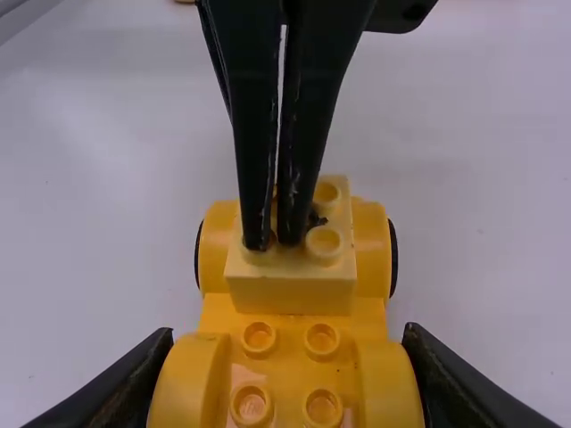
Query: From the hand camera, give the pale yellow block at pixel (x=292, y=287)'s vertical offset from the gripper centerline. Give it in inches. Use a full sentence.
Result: The vertical component of the pale yellow block at pixel (x=292, y=287)'s offset from the gripper axis, in the wrist image, is 0.8 in up.
